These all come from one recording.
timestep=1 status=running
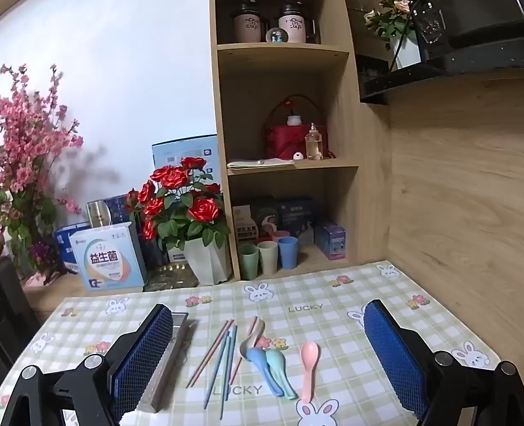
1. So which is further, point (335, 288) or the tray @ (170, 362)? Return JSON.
{"estimate": "point (335, 288)"}
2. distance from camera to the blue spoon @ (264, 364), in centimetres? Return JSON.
{"estimate_cm": 44.4}
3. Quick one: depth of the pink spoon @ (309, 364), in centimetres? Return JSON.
{"estimate_cm": 43.6}
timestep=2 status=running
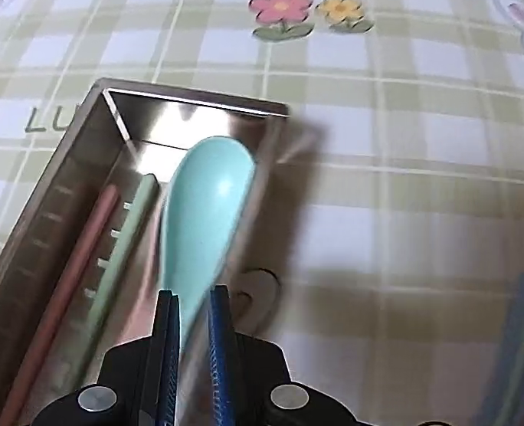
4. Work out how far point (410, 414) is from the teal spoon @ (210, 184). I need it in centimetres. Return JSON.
{"estimate_cm": 12.9}
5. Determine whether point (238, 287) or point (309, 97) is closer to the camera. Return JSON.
{"estimate": "point (238, 287)"}
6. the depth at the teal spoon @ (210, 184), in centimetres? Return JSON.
{"estimate_cm": 19.8}
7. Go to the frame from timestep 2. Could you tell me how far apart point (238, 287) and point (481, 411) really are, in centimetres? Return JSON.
{"estimate_cm": 12.2}
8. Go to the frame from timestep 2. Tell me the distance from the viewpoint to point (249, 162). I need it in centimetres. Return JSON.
{"estimate_cm": 19.6}
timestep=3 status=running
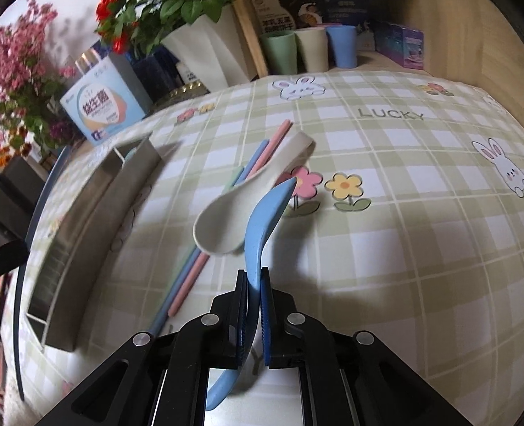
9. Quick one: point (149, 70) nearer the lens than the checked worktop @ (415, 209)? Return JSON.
{"estimate": false}
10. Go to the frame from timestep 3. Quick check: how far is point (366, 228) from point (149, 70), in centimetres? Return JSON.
{"estimate_cm": 71.9}
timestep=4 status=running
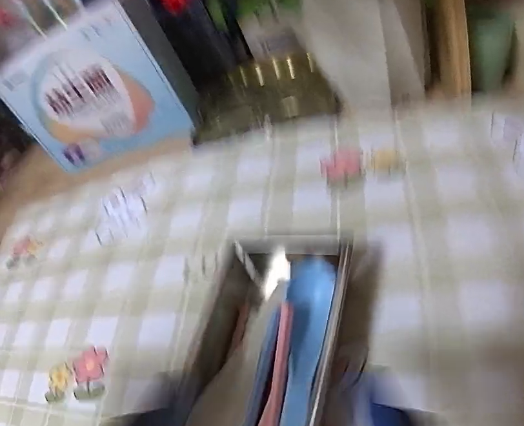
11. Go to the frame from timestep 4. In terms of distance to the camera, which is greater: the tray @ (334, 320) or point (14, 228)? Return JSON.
{"estimate": "point (14, 228)"}
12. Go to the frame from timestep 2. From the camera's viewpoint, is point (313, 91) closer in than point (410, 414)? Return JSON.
{"estimate": false}
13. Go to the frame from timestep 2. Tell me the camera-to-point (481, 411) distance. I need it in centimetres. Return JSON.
{"estimate_cm": 17.4}
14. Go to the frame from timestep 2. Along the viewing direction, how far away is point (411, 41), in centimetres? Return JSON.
{"estimate_cm": 27.5}
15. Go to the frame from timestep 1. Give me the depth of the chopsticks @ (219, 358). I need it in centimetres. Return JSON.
{"estimate_cm": 48.1}
